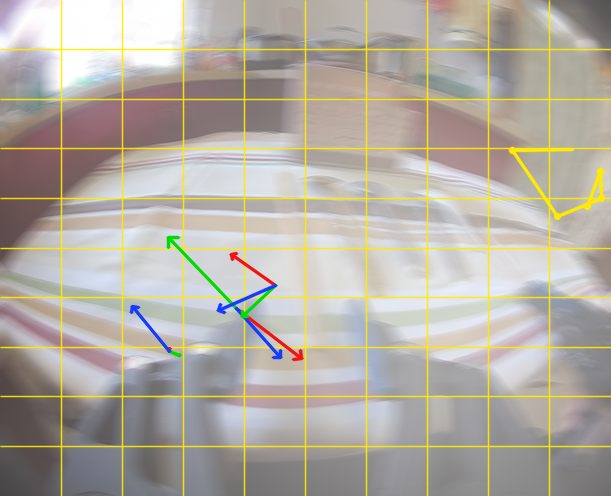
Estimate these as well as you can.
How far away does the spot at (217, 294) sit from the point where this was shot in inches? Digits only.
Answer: 5.4
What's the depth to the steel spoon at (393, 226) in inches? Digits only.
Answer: 8.3
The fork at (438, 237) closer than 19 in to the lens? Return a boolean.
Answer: True
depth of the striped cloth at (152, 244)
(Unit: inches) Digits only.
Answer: 6.5
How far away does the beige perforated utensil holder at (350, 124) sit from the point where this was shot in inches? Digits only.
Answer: 11.6
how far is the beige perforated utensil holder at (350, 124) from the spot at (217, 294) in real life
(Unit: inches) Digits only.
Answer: 11.0
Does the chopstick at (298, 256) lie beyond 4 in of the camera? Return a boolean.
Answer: True
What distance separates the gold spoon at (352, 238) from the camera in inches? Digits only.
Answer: 7.4
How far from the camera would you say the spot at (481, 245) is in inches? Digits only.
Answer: 8.4
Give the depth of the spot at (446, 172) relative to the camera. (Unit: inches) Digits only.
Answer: 16.2
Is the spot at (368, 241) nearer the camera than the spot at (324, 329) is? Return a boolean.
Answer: False
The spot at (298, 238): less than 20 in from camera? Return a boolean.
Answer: True
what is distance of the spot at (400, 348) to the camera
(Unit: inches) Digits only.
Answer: 2.9
